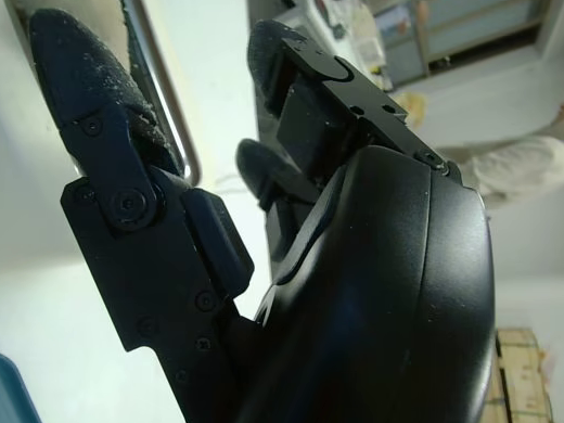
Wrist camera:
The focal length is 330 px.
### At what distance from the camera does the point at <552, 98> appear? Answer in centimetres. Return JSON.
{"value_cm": 351.8}

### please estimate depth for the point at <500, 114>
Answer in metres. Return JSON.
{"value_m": 3.705}

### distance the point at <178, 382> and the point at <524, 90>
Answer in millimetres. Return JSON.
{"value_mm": 4616}

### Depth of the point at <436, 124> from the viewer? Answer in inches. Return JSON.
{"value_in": 156.6}

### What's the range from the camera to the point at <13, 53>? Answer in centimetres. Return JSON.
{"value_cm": 14.7}

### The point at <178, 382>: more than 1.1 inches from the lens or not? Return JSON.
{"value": true}

